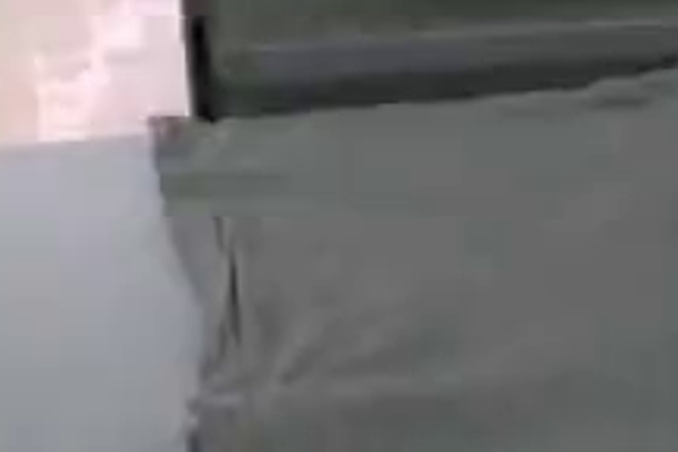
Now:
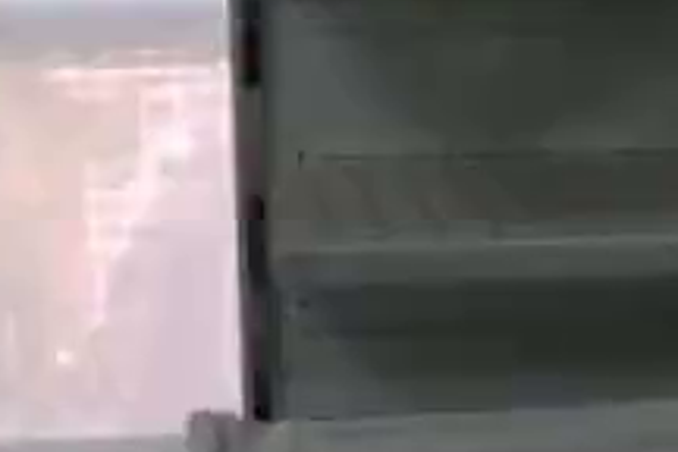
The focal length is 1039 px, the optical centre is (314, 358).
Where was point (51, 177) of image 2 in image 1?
[6, 19]
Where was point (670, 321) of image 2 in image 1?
hidden
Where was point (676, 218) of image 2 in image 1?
[581, 11]
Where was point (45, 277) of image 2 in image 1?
[7, 118]
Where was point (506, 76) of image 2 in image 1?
out of view
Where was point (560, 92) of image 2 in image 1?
out of view
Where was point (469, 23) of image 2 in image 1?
out of view
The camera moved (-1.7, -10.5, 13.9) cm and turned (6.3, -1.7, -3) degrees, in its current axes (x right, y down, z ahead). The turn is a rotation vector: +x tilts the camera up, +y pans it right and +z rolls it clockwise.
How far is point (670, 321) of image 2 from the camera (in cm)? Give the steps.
Match in image 1: hidden, so can't triangulate
Depth by eye ≈ 143.7 cm
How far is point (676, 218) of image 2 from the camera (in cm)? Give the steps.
Match in image 1: (581, 11)
Lens distortion: small
Without the rotation = (581, 11) rotated by (-6.3, 1.7, 3) degrees = (620, 146)
Disparity in y = 146 - 218 = -72 px
Pixels from centre = 146 - 358 = -212 px
Depth = (focal length * move down - pixels from centre * move ahead) / disparity = (1039 * (-10.5) - (-212) * 13.9) / (-72) = (-10909.5 - (-2946.8)) / (-72) = -7962.7 / (-72) = 110.6 cm
